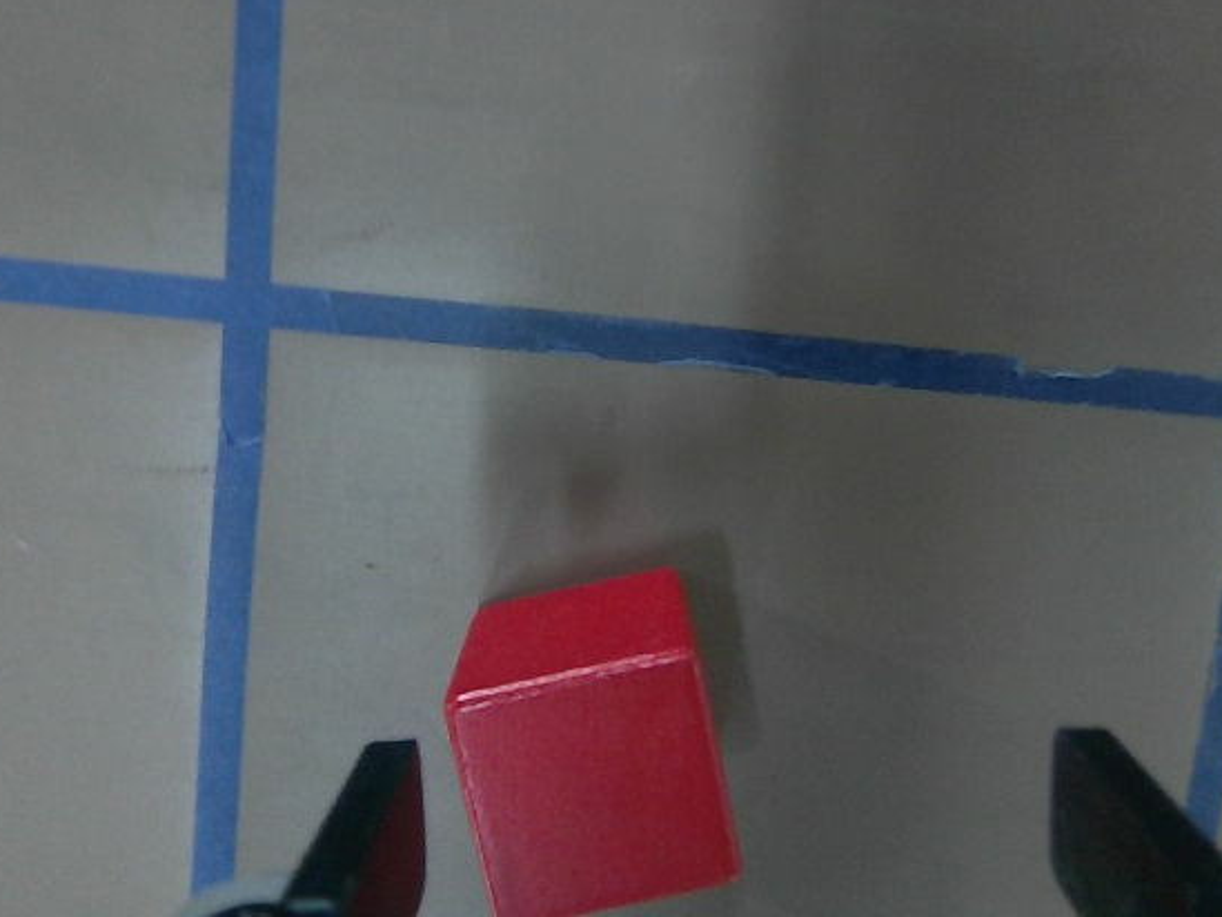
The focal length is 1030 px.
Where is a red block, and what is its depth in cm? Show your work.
Pixel: (577, 704)
Edges: (461, 774), (712, 722)
Size in the image = √((712 − 461)² + (774 − 722)²) = 256 px
Real size ≈ 4.8 cm
Distance = focal length × real size ÷ size in the image = 1030 × 4.8 ÷ 256 = 19.3 cm
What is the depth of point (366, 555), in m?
0.24
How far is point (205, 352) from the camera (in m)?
0.23
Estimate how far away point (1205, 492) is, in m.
0.25
